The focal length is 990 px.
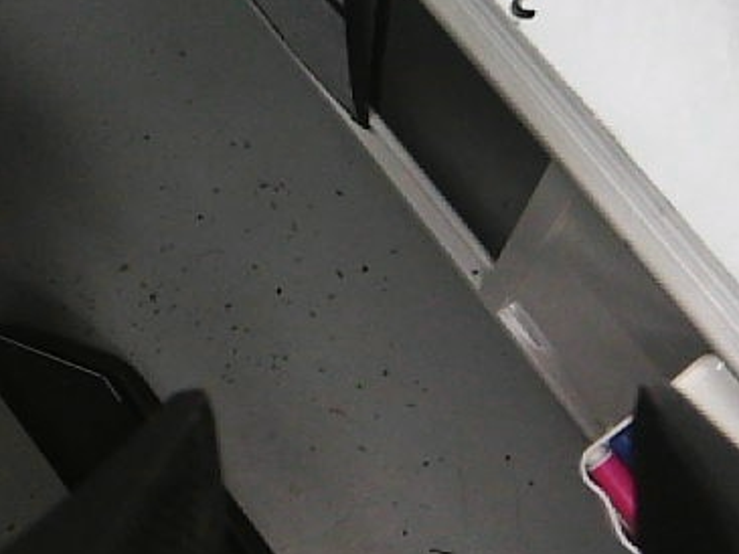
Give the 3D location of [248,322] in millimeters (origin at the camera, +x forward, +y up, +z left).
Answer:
(1135, -50, 136)

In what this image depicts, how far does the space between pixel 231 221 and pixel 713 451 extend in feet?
3.56

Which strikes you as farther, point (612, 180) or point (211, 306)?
point (211, 306)

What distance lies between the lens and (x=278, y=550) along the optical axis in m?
1.08

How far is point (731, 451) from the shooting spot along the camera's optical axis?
0.318ft

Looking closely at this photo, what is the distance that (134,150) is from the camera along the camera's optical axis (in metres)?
1.19

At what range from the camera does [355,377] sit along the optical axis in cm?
111.9

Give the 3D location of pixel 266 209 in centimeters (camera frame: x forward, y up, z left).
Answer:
(116.5, 8.0, 12.1)

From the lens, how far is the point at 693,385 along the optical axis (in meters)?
0.45

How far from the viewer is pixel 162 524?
0.10 metres

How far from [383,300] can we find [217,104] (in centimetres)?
31.3

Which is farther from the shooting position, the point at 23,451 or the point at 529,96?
the point at 23,451

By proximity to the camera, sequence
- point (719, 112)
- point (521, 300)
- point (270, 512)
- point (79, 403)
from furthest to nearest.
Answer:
point (270, 512) > point (79, 403) > point (521, 300) > point (719, 112)

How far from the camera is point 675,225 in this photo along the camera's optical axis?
30.8cm

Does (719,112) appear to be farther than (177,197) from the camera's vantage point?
No

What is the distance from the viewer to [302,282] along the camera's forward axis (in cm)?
114.5

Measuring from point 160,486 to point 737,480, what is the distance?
2.08 inches

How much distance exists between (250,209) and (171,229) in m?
0.09

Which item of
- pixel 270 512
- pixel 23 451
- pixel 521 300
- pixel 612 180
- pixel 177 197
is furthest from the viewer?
pixel 177 197

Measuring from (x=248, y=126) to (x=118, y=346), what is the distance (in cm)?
29.4

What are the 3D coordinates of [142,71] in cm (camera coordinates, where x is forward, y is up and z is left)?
(120.6, 25.0, 27.5)

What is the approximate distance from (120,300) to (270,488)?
0.27 metres

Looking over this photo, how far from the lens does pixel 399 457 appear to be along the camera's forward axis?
110.1 centimetres
